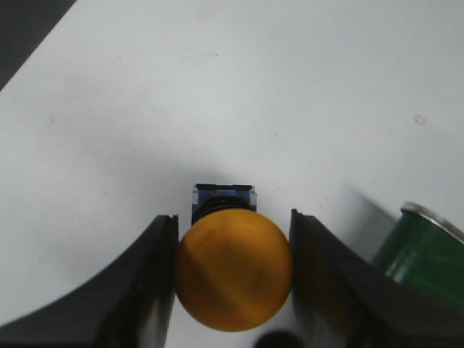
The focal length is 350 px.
Q1. distance from camera to the white bench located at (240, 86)? I need it in mm. A rough figure will do.
A1. 239 mm.

Q2. distance from camera to the yellow button? I need it in mm. A rough figure will do.
A2. 107 mm.

Q3. distance from camera to the green belt roller? I need it in mm. A rough figure will do.
A3. 176 mm.

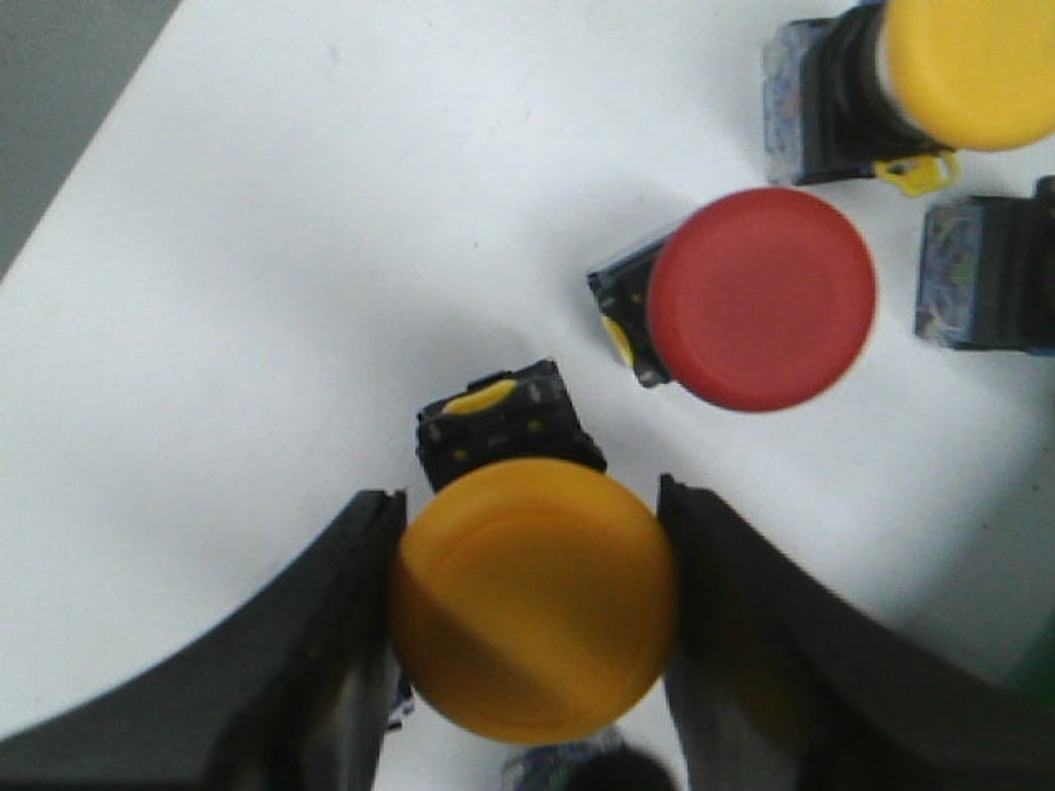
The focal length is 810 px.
Q4. distance from camera to the glossy round yellow push-button? I need it in mm. A rough figure will do.
A4. 106 mm.

Q5. distance from camera to the table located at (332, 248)? I need it in mm. A rough figure will do.
A5. 202 mm.

Q6. distance from camera to the matte red mushroom button? I need it in mm. A rough figure will do.
A6. 133 mm.

